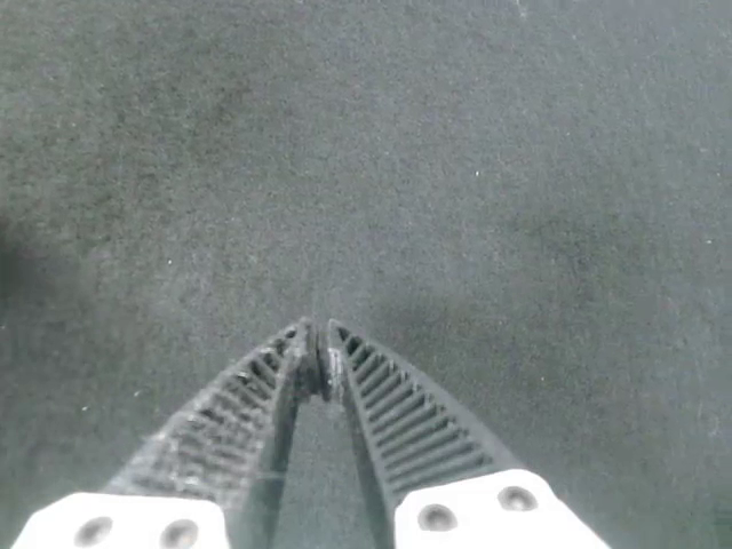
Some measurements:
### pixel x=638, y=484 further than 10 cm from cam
yep

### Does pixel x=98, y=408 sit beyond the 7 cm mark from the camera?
yep

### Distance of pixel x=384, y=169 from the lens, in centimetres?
20 cm

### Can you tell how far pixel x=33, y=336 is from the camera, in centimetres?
16 cm

